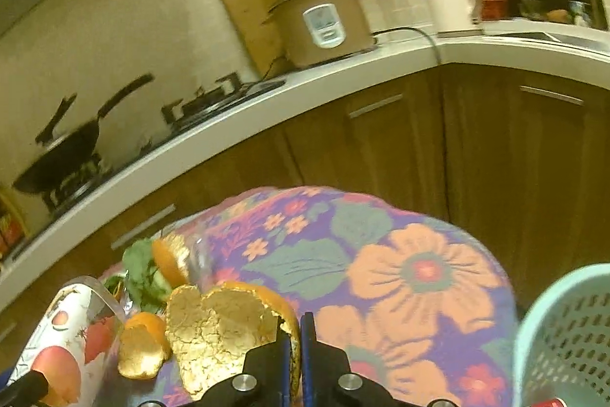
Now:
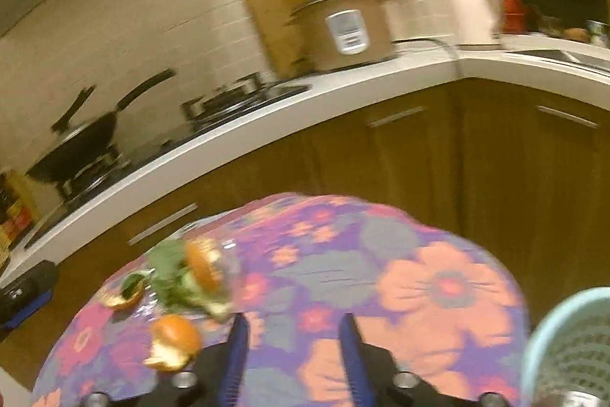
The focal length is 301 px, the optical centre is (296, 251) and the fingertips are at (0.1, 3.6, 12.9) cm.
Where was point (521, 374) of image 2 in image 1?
[514, 361]
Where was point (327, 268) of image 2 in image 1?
[297, 258]
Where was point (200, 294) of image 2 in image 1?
[169, 292]
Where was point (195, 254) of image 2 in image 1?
[162, 254]
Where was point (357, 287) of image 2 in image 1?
[327, 276]
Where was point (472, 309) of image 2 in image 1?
[451, 292]
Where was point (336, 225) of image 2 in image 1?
[308, 215]
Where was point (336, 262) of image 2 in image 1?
[306, 251]
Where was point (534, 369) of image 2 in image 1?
[525, 355]
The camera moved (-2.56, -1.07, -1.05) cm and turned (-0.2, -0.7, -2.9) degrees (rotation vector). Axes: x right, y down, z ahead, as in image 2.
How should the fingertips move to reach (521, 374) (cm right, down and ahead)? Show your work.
Match in image 1: (514, 361)
Lens distortion: too large to triangulate
Estimated depth ≈ 14.5 cm
Right of the camera ≈ 15.0 cm
Down from the camera ≈ 8.2 cm
From the fingertips = (right, down, depth) - fingertips = (15.0, 8.2, 14.5) - (0.1, 3.6, 12.9) = (14.9, 4.6, 1.6) cm
Between the fingers? no
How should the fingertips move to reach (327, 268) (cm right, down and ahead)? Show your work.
Match in image 1: (297, 258)
Lens distortion: small
Without the rotation = (297, 258) rotated by (0.2, 0.7, 2.9) degrees = (300, 257)
Disparity in x = 300 - 327 = -27 px
Pixels from centre = 300 - 296 = 4 px
Depth = (focal length * move right - pixels from centre * move ahead) / disparity = (301 * (-2.56) - 4 * (-1.05)) / (-27) = (-770.56 - (-4.2)) / (-27) = -766.36 / (-27) = 28.4 cm
Right of the camera = (x - centre x) * depth / focal length = (327 - 296) * 28.4 / 301 = 2.9 cm
Down from the camera = (y - centre y) * depth / focal length = (268 - 251) * 28.4 / 301 = 1.6 cm
From the fingertips = (right, down, depth) - fingertips = (2.9, 1.6, 28.4) - (0.1, 3.6, 12.9) = (2.8, -2.0, 15.5) cm
Between the fingers? no
